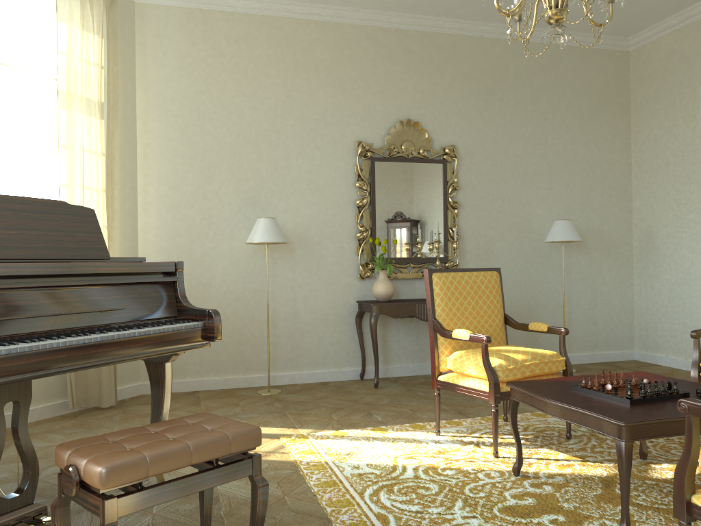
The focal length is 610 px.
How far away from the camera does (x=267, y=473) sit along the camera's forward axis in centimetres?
329

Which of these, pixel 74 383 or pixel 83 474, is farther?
pixel 74 383

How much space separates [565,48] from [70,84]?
5025 mm

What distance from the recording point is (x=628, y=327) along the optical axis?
6.85 m

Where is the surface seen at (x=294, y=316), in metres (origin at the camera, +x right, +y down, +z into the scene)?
(-0.54, 0.51, 5.79)

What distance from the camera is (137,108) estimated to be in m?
5.40

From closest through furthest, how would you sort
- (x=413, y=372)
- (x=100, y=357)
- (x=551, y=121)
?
(x=100, y=357) < (x=413, y=372) < (x=551, y=121)

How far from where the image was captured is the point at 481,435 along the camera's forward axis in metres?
3.92

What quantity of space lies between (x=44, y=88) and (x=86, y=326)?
3.19 metres

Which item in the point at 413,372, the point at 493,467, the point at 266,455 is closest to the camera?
the point at 493,467

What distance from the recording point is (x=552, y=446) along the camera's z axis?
367cm

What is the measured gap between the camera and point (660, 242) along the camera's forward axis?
21.3 feet

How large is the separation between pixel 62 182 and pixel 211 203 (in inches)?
53.3

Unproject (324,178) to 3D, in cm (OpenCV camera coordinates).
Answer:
(-26, -82, 588)

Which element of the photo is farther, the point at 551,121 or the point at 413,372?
the point at 551,121

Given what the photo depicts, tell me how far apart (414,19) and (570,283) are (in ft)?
10.6

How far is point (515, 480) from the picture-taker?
10.2ft

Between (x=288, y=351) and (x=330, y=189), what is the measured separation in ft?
5.26

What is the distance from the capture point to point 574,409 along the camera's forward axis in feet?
8.63

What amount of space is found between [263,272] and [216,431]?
369 cm

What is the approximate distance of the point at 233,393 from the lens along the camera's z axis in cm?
538

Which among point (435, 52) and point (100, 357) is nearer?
point (100, 357)

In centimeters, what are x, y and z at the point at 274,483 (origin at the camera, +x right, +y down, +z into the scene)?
(-39, 114, 313)
